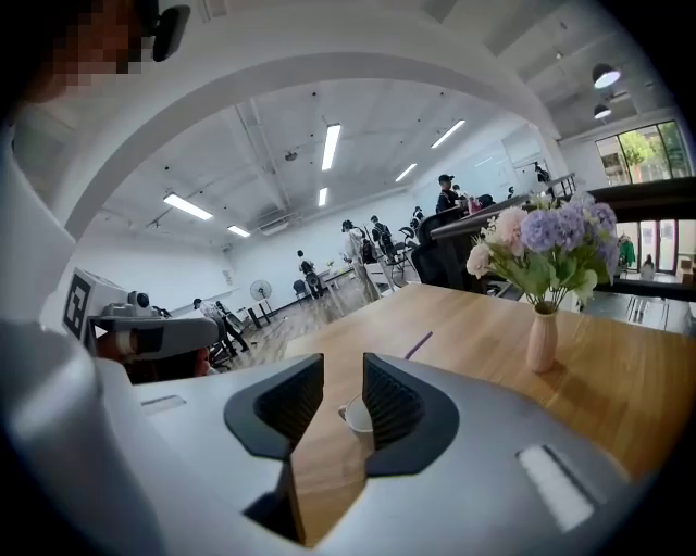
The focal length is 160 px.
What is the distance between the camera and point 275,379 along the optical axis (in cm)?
7.1

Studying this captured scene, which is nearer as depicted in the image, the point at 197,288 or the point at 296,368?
the point at 296,368

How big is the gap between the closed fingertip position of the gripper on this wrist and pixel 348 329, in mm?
653

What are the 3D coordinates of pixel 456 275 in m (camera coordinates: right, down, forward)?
(0.564, -0.003, 0.762)

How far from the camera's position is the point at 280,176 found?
11.930 ft

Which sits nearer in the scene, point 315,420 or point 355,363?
point 315,420

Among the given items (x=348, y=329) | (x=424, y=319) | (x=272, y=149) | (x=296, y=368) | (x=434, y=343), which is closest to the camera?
(x=296, y=368)

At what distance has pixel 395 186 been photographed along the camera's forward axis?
580.6 centimetres

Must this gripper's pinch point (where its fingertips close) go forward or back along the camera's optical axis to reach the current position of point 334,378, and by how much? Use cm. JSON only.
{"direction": "forward", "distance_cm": 33.9}

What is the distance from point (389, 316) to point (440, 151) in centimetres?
623.6

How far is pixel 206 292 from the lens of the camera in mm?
3681

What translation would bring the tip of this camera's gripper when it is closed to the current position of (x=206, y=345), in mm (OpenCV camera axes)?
(-132, 16, 18)

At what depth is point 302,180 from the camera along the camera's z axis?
14.354 feet

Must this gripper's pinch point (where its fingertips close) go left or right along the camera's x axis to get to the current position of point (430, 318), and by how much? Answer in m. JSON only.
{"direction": "right", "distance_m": 0.300}

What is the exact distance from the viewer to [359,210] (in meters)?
5.736

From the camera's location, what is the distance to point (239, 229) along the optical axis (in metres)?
4.044

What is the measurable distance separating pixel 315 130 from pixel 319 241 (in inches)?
136.18

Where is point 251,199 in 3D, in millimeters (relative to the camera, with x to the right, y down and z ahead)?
(-2582, -2068, 3811)

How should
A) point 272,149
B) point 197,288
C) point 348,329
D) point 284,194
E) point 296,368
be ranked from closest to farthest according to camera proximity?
1. point 296,368
2. point 348,329
3. point 272,149
4. point 197,288
5. point 284,194

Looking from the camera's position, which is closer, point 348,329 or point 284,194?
point 348,329

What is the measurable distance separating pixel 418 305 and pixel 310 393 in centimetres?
66.5

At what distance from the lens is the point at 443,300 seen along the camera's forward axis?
609 millimetres

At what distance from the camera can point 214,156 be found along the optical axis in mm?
1956

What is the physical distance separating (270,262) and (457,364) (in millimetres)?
6014

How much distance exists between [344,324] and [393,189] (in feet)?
21.101

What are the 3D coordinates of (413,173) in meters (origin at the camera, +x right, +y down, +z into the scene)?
(2.536, -3.957, 5.450)

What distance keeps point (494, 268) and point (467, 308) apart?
0.315 m
